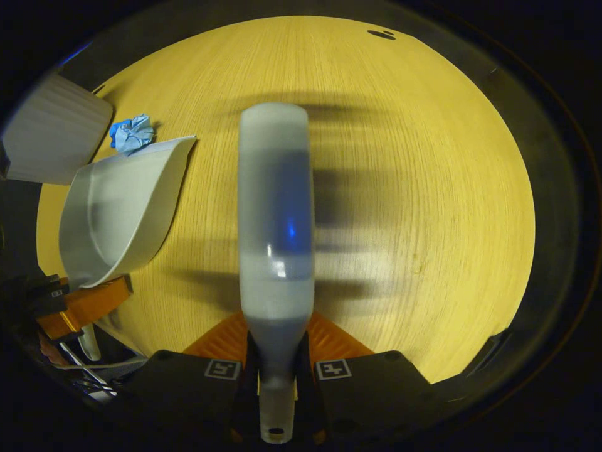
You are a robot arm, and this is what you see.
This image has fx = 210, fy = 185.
Operator: Camera-to-spot at x=392, y=216 range?
Robot: Close to 5.3 inches.
Operator: Could you tell me how far apart the spot at x=187, y=156 and the spot at x=254, y=173 really are?
Robot: Approximately 4.5 inches.
Operator: Find the distance between the spot at x=187, y=156 and the camera.
Robot: About 5.8 inches from the camera.
Operator: Which would the camera see as farther away: the spot at x=369, y=188 or the spot at x=227, y=351?
Robot: The spot at x=369, y=188 is further away.
Operator: How far away from the viewer does the spot at x=254, y=173 sit?
Robot: About 3.2 inches.
Operator: From the viewpoint of this shot, is the spot at x=360, y=167 under 10 inches away?
Robot: yes
Operator: Find the distance between the spot at x=299, y=129 and the camera.
Robot: Somewhere near 3.3 inches.
